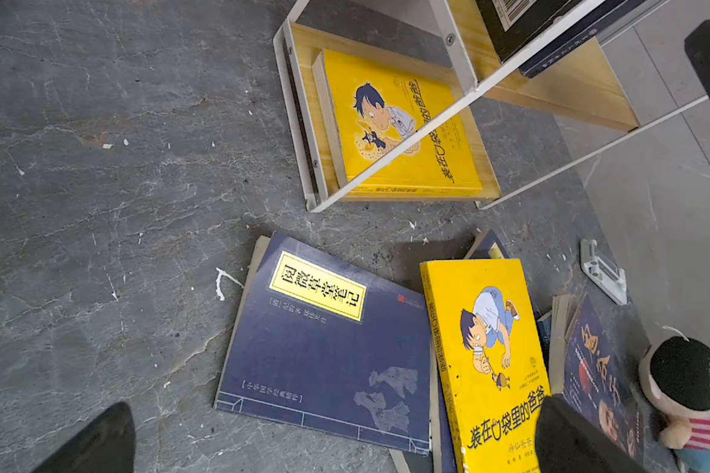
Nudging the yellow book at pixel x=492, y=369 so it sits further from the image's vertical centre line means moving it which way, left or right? Right
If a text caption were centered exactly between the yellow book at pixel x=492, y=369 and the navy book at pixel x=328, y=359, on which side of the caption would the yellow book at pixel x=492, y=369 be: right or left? Right
